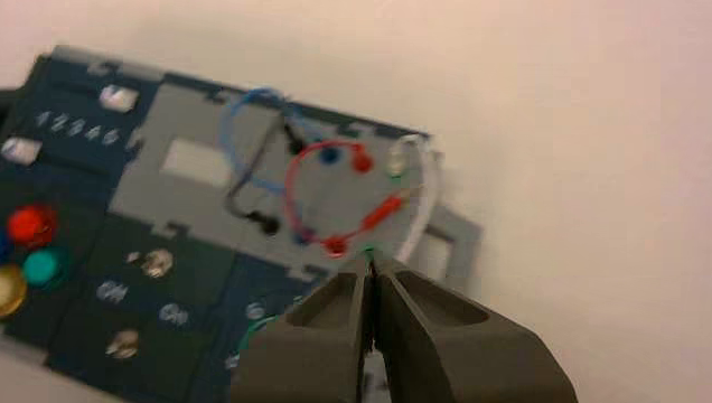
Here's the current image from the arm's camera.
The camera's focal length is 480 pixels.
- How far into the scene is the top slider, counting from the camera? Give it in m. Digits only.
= 0.327
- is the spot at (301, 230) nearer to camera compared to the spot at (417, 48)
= Yes
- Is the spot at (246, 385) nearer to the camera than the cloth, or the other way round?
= Not in this picture
